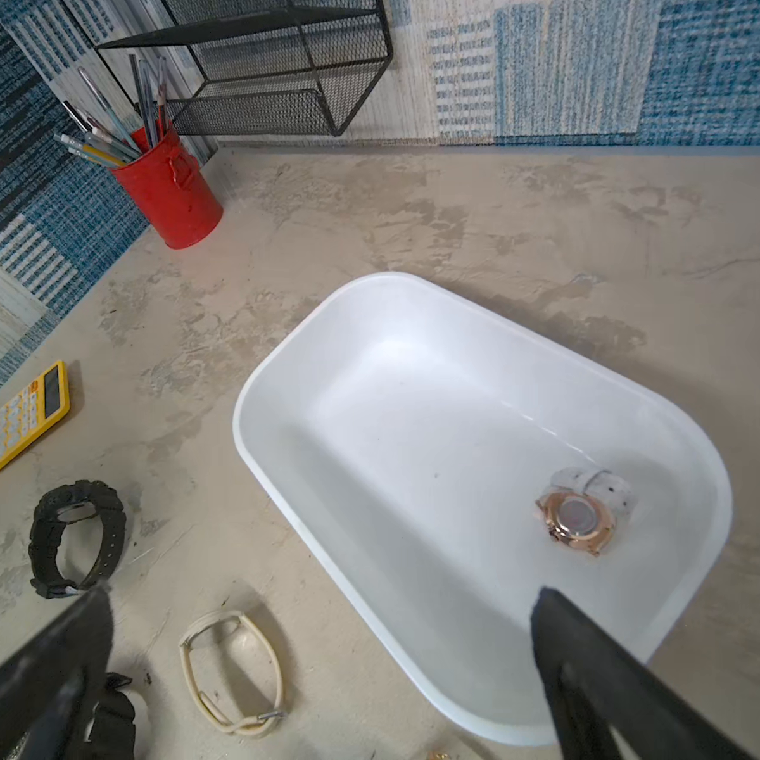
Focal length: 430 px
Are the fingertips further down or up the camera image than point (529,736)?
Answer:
Up.
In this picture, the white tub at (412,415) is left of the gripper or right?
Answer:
Right.
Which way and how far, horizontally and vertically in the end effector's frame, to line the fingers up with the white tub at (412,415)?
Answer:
Right: 64 millimeters and down: 78 millimeters.
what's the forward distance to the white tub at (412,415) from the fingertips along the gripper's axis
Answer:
210 millimeters.
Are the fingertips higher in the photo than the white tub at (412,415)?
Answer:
No.
